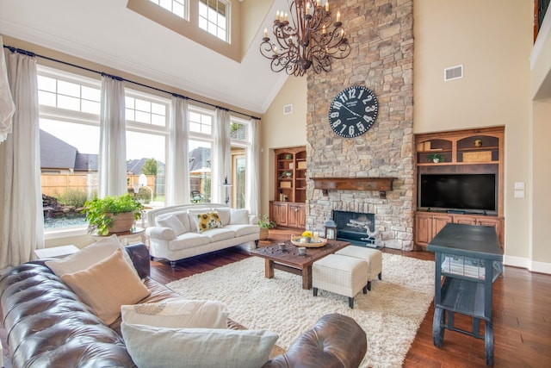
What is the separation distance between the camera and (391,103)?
5.49m

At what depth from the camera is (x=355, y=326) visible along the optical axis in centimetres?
136

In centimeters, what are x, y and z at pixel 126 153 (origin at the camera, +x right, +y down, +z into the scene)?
(-270, -54, 481)

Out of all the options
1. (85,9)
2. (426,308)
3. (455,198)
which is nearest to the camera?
(426,308)

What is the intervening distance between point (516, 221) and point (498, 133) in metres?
1.55

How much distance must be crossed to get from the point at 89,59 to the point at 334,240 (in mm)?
5015

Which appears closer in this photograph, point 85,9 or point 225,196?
point 85,9

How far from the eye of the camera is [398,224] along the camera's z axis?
17.8 feet

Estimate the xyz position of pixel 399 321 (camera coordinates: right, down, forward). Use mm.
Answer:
(1207, 1346, 2602)

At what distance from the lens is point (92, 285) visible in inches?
69.1

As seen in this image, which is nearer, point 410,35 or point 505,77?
point 505,77

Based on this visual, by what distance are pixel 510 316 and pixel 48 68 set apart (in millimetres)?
6847

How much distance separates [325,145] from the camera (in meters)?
6.47

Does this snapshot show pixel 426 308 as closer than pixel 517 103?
Yes

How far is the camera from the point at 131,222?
3.86 metres

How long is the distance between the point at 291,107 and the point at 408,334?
614 cm

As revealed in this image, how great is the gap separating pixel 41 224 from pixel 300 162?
576 centimetres

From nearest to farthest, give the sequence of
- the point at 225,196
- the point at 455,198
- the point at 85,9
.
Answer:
the point at 85,9, the point at 455,198, the point at 225,196

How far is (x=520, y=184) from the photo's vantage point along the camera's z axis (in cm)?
430

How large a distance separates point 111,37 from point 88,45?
0.38 metres

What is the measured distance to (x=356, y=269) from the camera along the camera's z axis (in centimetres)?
293

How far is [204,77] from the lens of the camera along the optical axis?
6074 millimetres

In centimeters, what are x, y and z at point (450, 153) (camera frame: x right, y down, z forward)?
(349, -60, 530)
